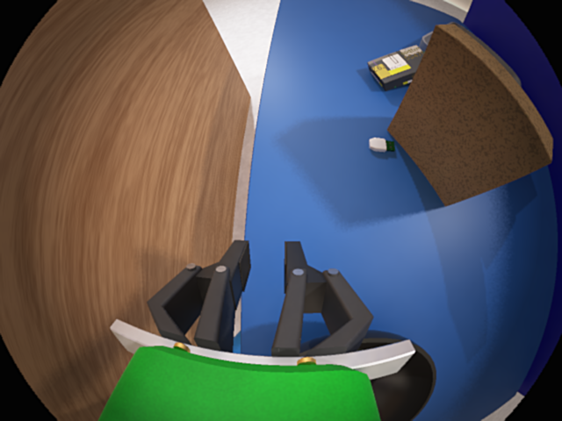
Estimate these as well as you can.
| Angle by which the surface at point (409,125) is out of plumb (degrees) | 0° |
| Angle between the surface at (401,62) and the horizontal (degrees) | 22° |
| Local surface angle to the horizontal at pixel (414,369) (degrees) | 61° |
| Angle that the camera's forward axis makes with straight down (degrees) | 14° |
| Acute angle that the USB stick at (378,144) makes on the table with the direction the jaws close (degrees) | 4° |
